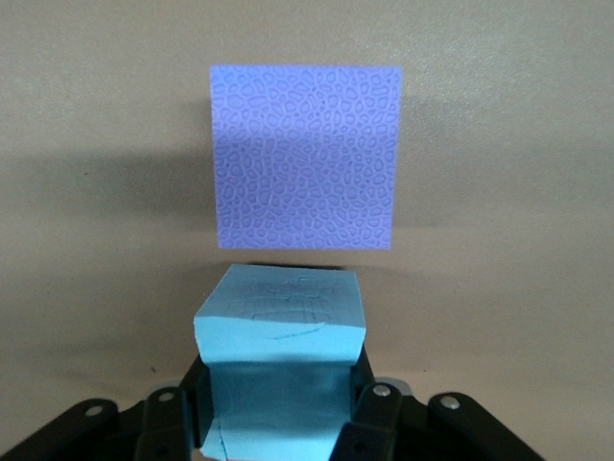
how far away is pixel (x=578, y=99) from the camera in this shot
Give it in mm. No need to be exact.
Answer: 169 millimeters
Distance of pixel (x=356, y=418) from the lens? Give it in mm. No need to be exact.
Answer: 107 millimeters
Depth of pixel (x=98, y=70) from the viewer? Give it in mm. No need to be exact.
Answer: 163 millimeters
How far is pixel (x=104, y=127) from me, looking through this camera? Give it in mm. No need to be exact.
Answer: 169 millimeters
